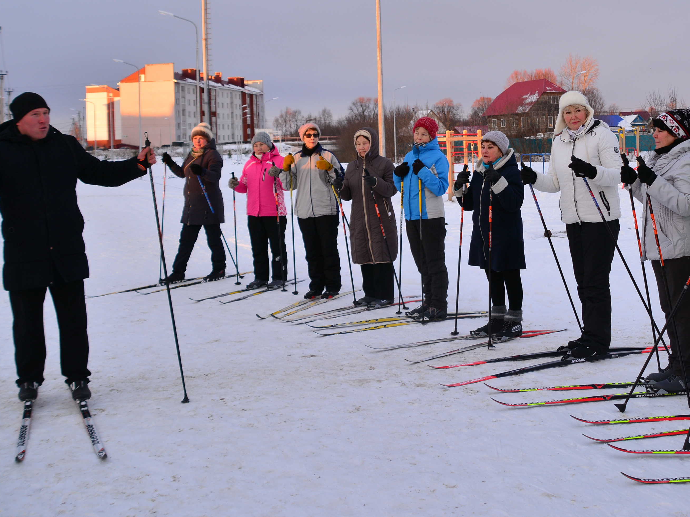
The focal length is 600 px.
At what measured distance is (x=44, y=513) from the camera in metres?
2.31

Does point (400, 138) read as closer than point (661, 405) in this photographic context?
No

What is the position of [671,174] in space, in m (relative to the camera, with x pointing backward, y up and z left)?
(-3.30, 0.48, -1.85)

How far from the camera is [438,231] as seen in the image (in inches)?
211

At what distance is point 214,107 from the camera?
221 ft

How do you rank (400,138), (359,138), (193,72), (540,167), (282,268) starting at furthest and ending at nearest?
(193,72) → (400,138) → (540,167) → (282,268) → (359,138)

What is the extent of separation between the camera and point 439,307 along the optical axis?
214 inches

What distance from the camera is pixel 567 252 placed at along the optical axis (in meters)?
8.63

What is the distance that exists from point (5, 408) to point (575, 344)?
354 cm

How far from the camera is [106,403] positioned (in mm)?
3513

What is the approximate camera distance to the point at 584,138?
398cm

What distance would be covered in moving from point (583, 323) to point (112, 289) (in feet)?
16.7

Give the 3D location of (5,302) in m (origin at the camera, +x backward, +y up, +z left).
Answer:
(-6.12, -0.44, 3.32)

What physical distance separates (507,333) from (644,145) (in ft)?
144

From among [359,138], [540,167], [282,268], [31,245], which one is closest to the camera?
[31,245]

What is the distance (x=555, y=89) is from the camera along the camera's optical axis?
4398 centimetres

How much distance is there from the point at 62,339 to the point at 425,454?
2254 mm

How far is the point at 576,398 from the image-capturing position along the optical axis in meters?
3.27

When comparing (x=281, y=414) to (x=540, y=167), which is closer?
(x=281, y=414)

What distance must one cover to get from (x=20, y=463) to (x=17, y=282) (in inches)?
43.1

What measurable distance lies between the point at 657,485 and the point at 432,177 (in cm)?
337

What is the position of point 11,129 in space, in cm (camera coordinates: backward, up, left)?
(-350, 73, 187)
